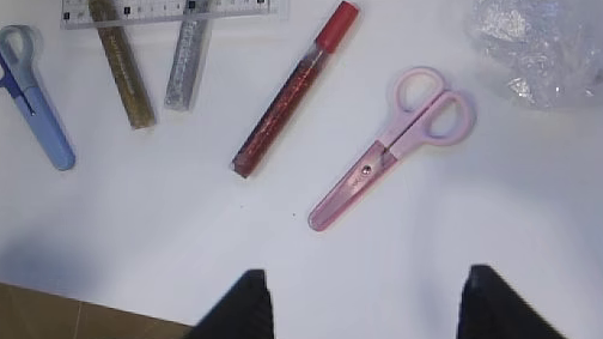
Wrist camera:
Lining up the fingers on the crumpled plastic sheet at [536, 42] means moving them 9.7 cm to the right and 0.1 cm up.
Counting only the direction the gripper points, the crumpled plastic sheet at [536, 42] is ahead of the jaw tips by 20.9 cm.
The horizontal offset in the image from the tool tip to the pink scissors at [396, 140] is 2.6 cm to the right.
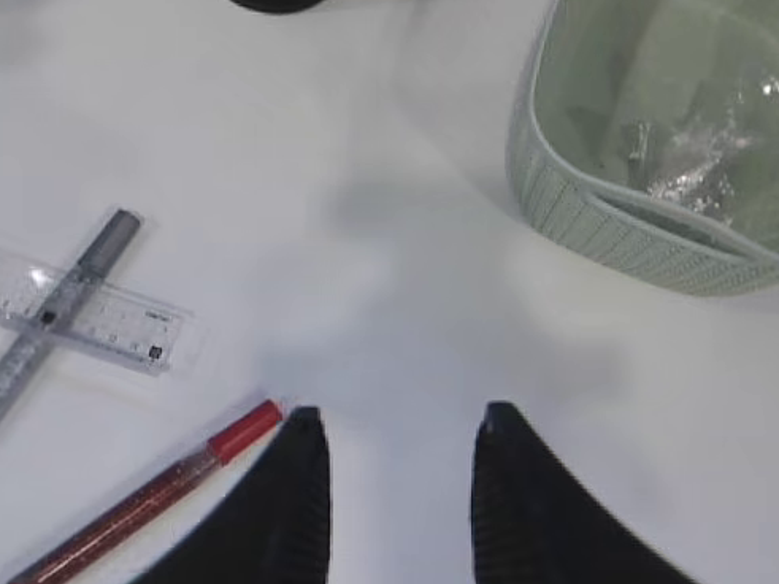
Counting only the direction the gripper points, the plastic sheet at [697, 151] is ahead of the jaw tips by 25.9 cm.
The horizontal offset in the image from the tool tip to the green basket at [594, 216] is 8.7 cm to the right.
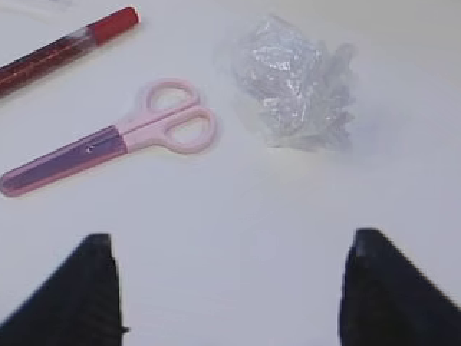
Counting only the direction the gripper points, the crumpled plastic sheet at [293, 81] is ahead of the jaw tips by 26.7 cm.
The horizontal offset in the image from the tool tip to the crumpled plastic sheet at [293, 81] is 4.2 cm to the right.
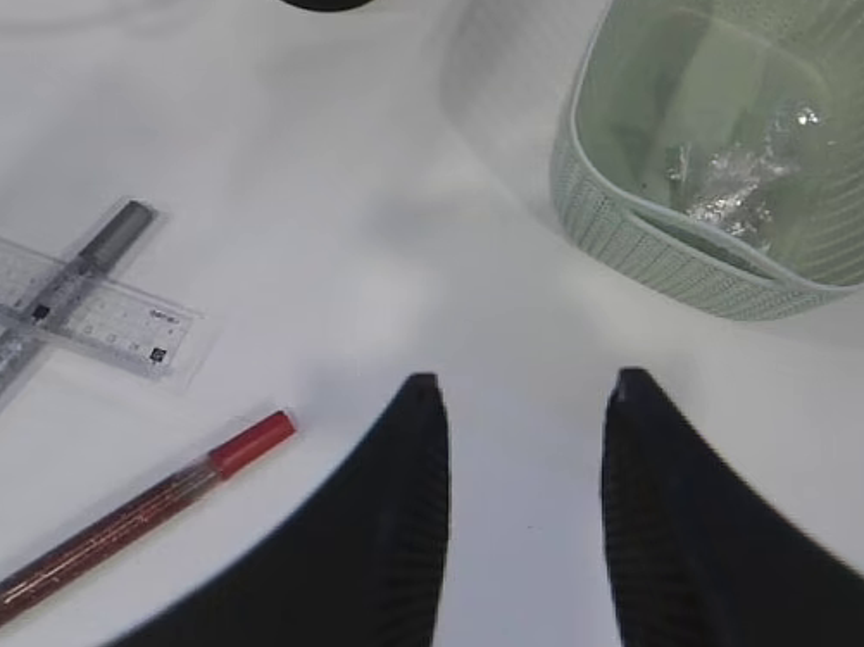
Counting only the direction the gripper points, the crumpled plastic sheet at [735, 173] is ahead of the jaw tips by 27.6 cm.
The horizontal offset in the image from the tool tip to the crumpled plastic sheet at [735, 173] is 10.7 cm to the right.
